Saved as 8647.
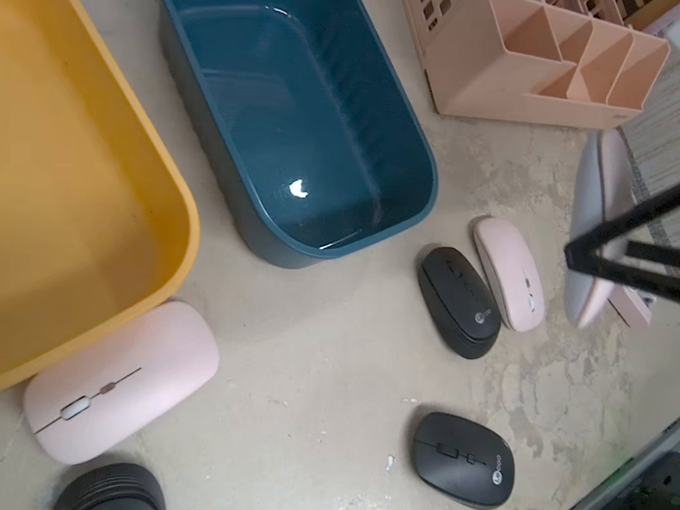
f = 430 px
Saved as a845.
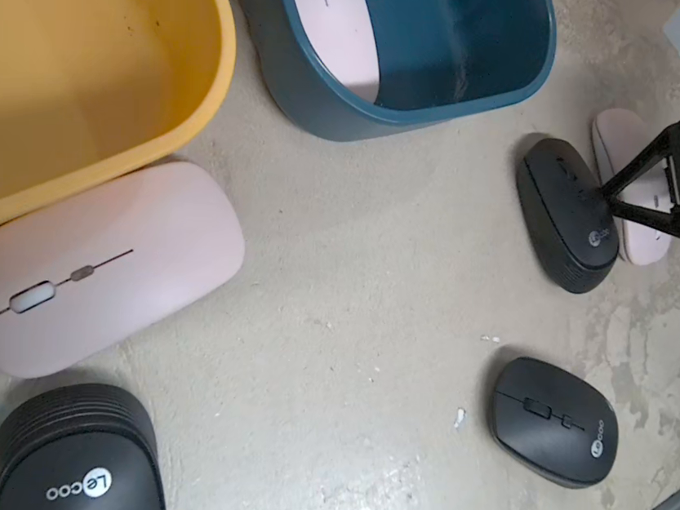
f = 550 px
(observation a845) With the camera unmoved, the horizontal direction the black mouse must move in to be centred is left.
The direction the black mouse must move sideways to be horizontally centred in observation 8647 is left.
